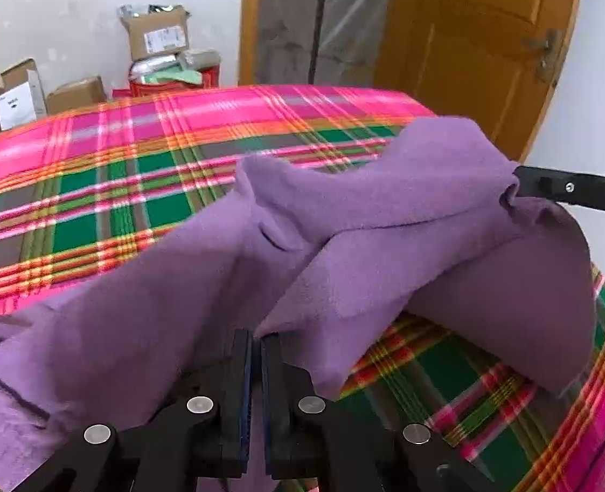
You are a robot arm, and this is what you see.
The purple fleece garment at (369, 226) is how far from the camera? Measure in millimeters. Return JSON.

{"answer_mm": 143}

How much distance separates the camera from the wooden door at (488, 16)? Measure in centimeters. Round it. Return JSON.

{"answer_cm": 87}

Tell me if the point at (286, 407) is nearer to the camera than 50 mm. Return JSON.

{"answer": false}

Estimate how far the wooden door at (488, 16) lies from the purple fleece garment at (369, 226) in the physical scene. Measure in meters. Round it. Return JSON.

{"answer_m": 1.30}

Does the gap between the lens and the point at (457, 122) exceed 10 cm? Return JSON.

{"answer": true}

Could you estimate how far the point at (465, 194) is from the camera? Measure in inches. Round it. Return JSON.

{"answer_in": 6}

